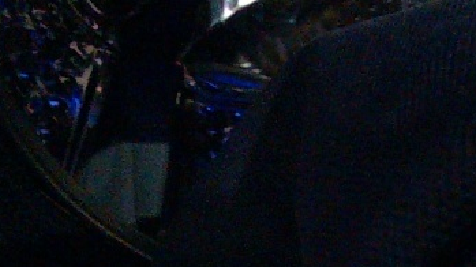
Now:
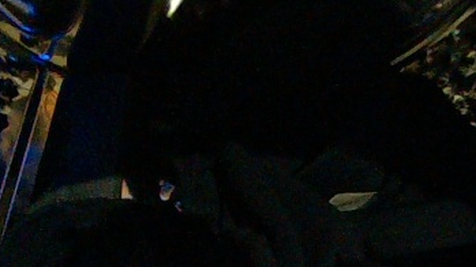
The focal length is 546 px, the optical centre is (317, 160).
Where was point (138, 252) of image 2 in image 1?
on the gripper
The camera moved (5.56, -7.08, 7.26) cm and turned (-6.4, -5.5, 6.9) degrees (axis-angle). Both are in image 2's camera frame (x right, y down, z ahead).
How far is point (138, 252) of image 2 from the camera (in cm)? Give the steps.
Match in image 1: it moves with the camera, so can't triangulate
Estimated depth ≈ 9.3 cm
